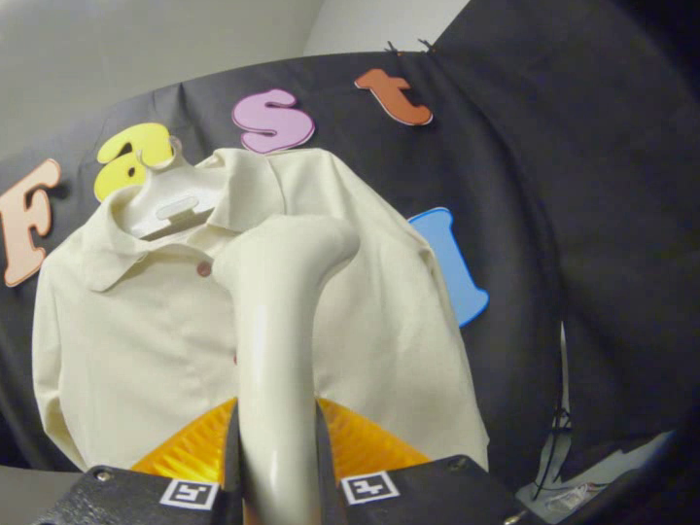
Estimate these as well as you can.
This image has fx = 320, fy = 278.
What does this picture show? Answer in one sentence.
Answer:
A cream collared shirt on a white hanger is in front of a black cloth decorated with colourful letters, while a gripper holds a smooth cream rod-like object in the foreground.
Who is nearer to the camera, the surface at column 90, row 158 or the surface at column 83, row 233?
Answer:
the surface at column 83, row 233
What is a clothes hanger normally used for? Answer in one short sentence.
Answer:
It is used to hang up clothes and help them keep their shape.
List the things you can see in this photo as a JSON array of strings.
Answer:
["cream collared shirt", "white hanger", "colourful letters", "black cloth backdrop", "cream rod-like object with a wide end", "gripper with orange fingers", "black-and-white square markers"]
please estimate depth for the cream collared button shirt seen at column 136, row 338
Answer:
22.5 cm
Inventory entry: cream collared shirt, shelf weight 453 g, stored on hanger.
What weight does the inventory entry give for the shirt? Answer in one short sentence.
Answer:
The entry gives a weight of 453 g.
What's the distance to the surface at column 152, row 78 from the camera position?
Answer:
146.4 cm
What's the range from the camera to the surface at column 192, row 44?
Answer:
140.4 cm
